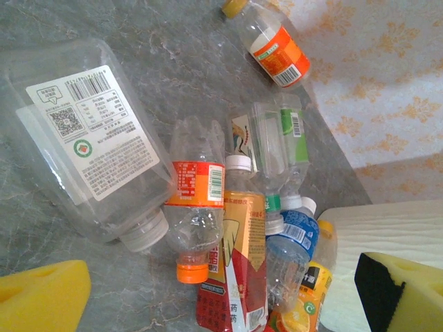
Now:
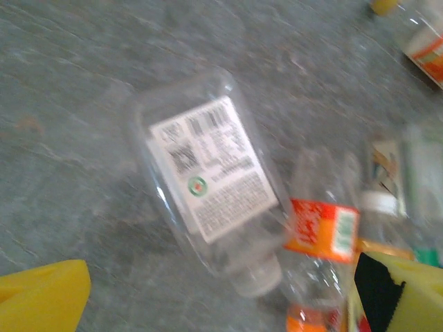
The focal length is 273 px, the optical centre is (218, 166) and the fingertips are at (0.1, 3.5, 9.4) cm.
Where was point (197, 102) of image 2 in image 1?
[75, 67]
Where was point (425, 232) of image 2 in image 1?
[271, 184]
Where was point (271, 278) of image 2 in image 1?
[159, 230]
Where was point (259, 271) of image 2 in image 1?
[148, 226]
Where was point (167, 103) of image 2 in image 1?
[43, 65]
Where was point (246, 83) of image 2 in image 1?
[121, 60]
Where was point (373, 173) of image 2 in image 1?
[234, 143]
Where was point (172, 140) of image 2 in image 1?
[52, 102]
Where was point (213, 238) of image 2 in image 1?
[103, 196]
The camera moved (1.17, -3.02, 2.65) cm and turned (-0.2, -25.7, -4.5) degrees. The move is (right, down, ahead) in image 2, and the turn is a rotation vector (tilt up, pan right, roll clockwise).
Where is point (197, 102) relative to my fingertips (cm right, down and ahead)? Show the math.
Match in image 1: (75, 67)
Lens distortion: small
Corrected for the turn = (75, 67) rotated by (0.2, 25.7, 4.5) degrees = (216, 72)
Shift in y = 72 − 102 = -30 px
Pixels from centre = 72 − 166 = -94 px
Depth = (focal length × move down − pixels from centre × move ahead) ÷ shift = (273 × (-3.02) − (-94) × 2.65) ÷ (-30) = (-824.46 − (-249.1)) ÷ (-30) = -575.36 ÷ (-30) = 19.2 cm
Right of the camera = (x − centre x) × depth ÷ focal length = (197 − 218) × 19.2 ÷ 273 = -1.5 cm
Down from the camera = (y − centre y) × depth ÷ focal length = (102 − 166) × 19.2 ÷ 273 = -4.5 cm
From the fingertips = (right, down, depth) − fingertips = (-1.5, -4.5, 19.2) − (0.1, 3.5, 9.4) = (-1.6, -8.0, 9.8) cm
Between the fingers? no
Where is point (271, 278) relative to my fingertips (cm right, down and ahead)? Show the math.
Match in image 1: (159, 230)
Lens distortion: small
Corrected for the turn = (159, 230) rotated by (0.2, 25.7, 4.5) degrees = (279, 229)
Shift in y = 229 − 278 = -49 px
Pixels from centre = 229 − 166 = 63 px
Depth = (focal length × move down − pixels from centre × move ahead) ÷ shift = (273 × (-3.02) − 63 × 2.65) ÷ (-49) = (-824.46 − 166.95) ÷ (-49) = -991.41 ÷ (-49) = 20.2 cm
Right of the camera = (x − centre x) × depth ÷ focal length = (271 − 218) × 20.2 ÷ 273 = 3.9 cm
Down from the camera = (y − centre y) × depth ÷ focal length = (278 − 166) × 20.2 ÷ 273 = 8.3 cm
From the fingertips = (right, down, depth) − fingertips = (3.9, 8.3, 20.2) − (0.1, 3.5, 9.4) = (3.8, 4.8, 10.8) cm
Between the fingers? no
